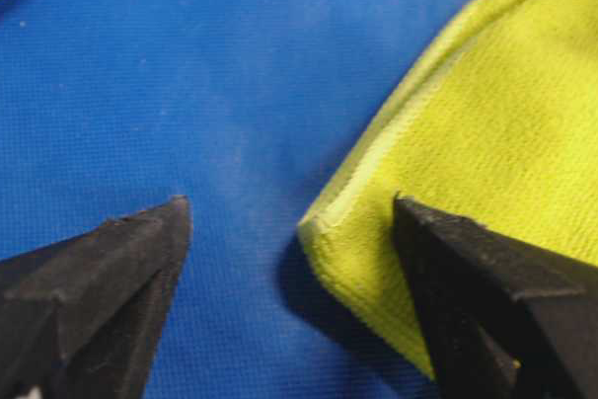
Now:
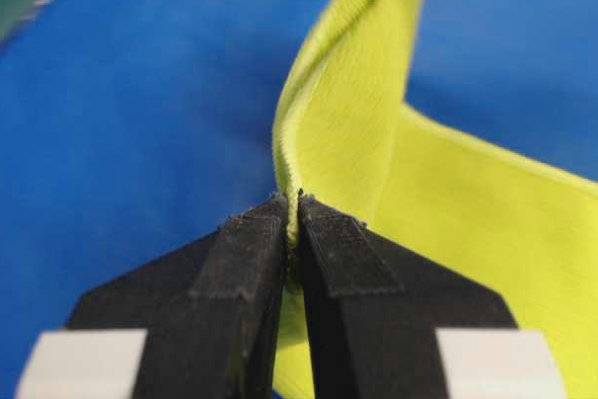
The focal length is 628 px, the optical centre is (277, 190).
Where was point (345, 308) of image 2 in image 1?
on the gripper
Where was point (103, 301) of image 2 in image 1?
on the gripper
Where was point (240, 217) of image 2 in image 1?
on the gripper
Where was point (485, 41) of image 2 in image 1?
out of view
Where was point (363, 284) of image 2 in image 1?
on the gripper
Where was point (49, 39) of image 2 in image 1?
out of view
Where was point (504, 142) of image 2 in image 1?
out of view
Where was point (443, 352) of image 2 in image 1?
on the gripper
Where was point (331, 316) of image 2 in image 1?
on the gripper
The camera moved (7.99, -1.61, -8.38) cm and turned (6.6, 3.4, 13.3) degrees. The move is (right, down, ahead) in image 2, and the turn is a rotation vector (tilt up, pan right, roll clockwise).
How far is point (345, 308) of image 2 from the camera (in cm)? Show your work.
Same point in image 1: it moves with the camera, so can't triangulate
Depth by eye ≈ 9.0 cm
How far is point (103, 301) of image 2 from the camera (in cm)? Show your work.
Same point in image 1: it moves with the camera, so can't triangulate
Depth by eye ≈ 8.9 cm
